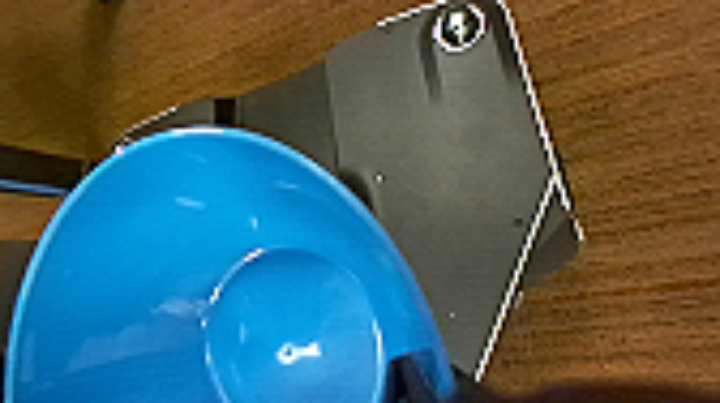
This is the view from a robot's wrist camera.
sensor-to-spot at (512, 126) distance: 15.9 in
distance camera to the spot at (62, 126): 41.3 in
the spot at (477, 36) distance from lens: 17.1 in
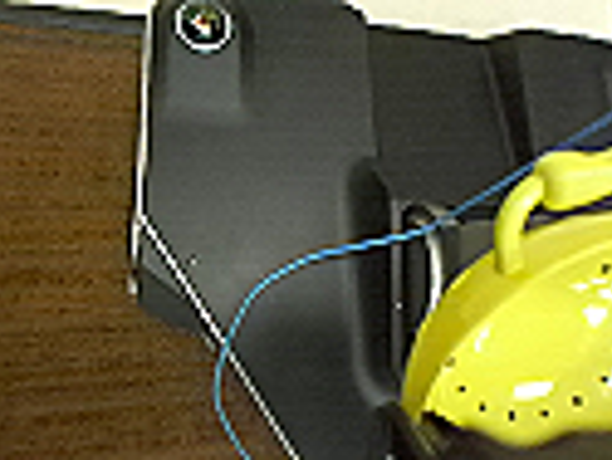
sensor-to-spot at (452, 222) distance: 13.6 in
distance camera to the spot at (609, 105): 21.4 in
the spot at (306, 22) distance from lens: 18.7 in
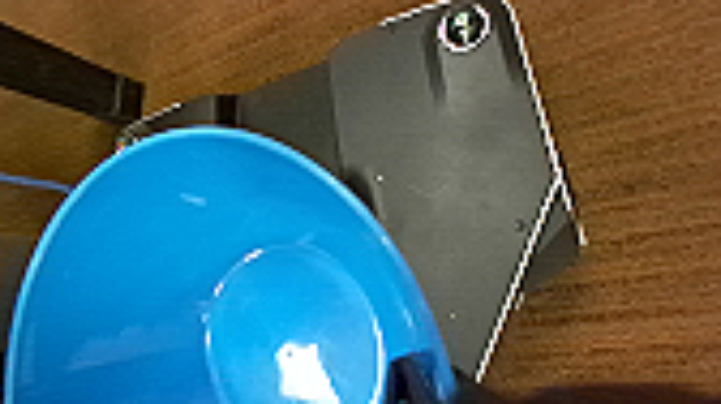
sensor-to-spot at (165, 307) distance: 7.4 in
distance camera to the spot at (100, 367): 6.7 in
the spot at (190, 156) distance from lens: 5.9 in
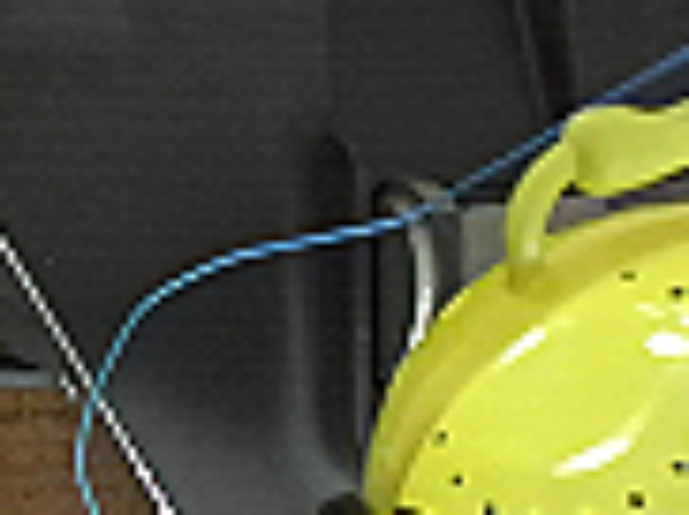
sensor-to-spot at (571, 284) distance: 6.2 in
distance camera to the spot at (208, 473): 14.7 in
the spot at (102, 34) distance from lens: 16.0 in
